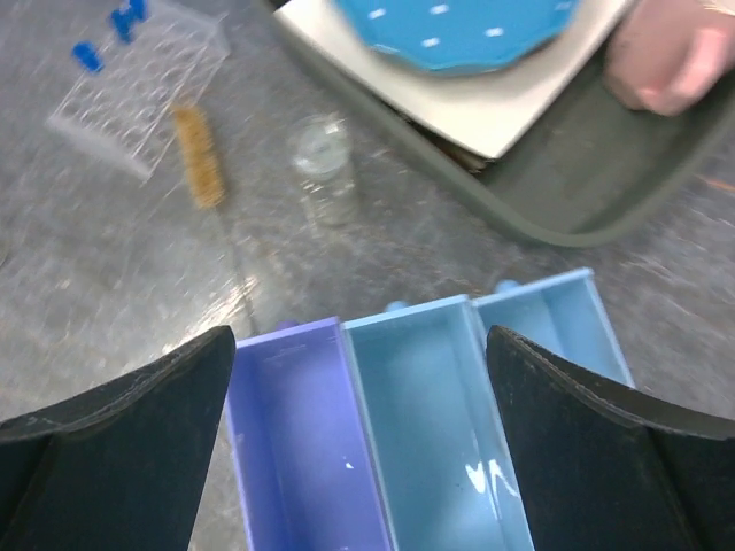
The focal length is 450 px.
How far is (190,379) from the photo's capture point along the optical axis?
0.113 meters

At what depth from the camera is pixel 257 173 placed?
1.185 feet

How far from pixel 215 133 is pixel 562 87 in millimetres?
278

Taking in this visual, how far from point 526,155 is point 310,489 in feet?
0.972

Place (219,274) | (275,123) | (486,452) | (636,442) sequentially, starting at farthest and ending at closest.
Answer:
(275,123)
(219,274)
(486,452)
(636,442)

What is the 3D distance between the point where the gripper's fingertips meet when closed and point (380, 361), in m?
0.177

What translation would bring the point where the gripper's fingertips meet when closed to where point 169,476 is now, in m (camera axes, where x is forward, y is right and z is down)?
(-0.049, -0.042, 0.024)

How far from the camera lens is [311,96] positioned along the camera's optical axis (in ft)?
1.235

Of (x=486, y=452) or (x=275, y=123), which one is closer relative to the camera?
(x=486, y=452)

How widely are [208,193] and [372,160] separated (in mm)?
131

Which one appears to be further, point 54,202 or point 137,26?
point 54,202

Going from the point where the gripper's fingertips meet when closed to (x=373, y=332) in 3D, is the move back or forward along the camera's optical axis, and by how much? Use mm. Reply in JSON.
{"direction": "forward", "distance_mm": 140}

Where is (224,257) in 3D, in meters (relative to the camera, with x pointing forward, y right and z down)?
(0.345, -0.108, -0.014)

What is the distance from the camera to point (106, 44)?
15.43 inches

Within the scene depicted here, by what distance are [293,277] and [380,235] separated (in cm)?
7.4

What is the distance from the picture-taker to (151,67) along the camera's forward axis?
1.170 ft

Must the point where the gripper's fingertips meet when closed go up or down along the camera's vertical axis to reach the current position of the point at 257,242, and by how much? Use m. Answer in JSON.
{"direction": "up", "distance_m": 0.047}

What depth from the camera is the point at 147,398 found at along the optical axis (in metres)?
0.090

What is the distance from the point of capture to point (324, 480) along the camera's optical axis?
0.303 m

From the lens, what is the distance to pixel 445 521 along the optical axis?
0.972 feet

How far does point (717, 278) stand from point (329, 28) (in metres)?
0.355

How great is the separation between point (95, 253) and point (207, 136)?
12.6 cm

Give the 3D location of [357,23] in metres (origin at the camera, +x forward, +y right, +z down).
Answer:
(0.324, -0.005, -0.184)

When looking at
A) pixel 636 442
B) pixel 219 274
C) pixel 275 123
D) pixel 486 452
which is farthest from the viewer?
pixel 275 123

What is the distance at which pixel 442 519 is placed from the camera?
0.297m

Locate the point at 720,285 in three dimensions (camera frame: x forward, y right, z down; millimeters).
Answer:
(335, 268, 7)

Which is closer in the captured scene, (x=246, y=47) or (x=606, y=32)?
(x=606, y=32)
